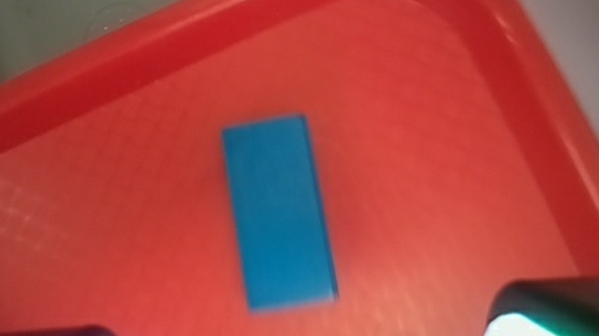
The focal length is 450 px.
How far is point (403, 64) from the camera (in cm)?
16.9
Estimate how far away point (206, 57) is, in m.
0.168
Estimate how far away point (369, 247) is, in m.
0.161
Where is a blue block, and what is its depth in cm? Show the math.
Pixel: (287, 267)
Edge pixels: (261, 122), (294, 305)
Size in pixels = √((294 − 261)² + (305 − 122)²) = 186 px
True size ≈ 6.2 cm
Depth = focal length × true size ÷ size in pixels = 450 × 6.2 ÷ 186 = 15.0 cm
